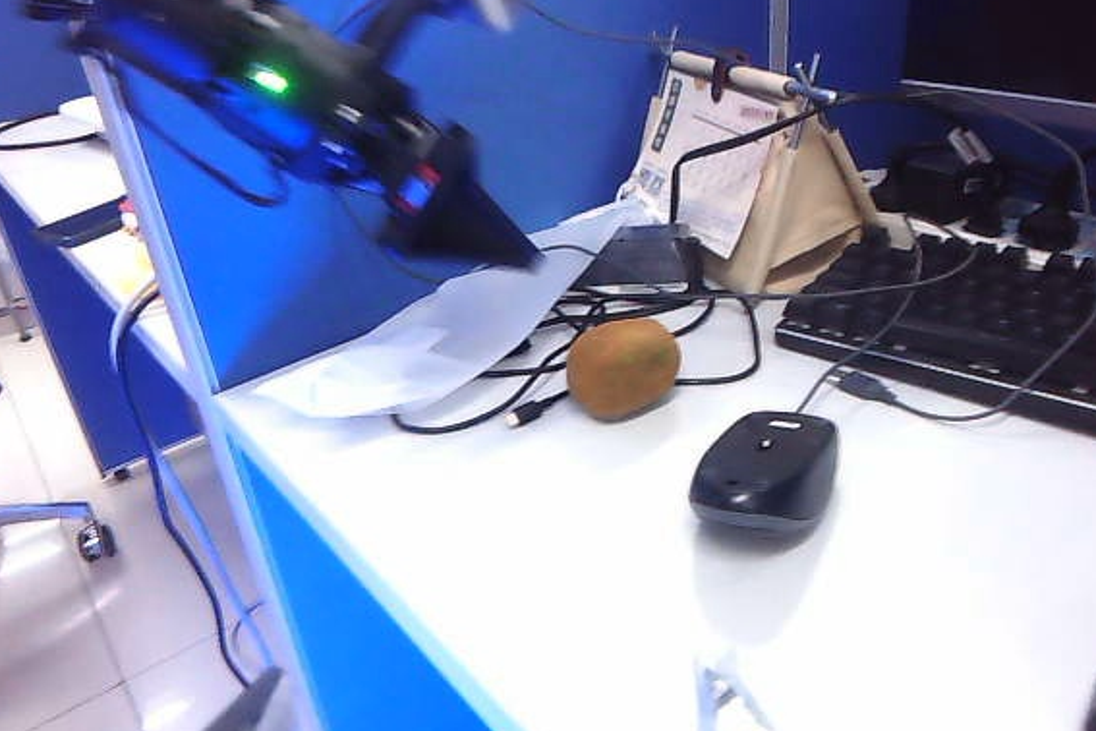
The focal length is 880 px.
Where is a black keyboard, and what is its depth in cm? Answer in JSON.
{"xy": [980, 329], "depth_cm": 50.7}
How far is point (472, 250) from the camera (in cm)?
40.3
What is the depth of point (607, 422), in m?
0.53
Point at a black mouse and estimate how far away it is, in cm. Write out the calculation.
Pixel: (762, 480)
Endpoints: (704, 455), (832, 486)
Span in the image = sqrt((832 - 704)**2 + (486 - 455)**2) = 132 px
True span ~ 6.3 cm
Depth = focal length * true span / span in the image = 880 * 6.3 / 132 = 42.0 cm
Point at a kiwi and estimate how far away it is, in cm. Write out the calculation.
Pixel: (625, 364)
Endpoints: (569, 385), (678, 349)
Span in the image = sqrt((678 - 569)**2 + (385 - 349)**2) = 115 px
True span ~ 6.8 cm
Depth = focal length * true span / span in the image = 880 * 6.8 / 115 = 52.0 cm
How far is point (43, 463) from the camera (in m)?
1.87
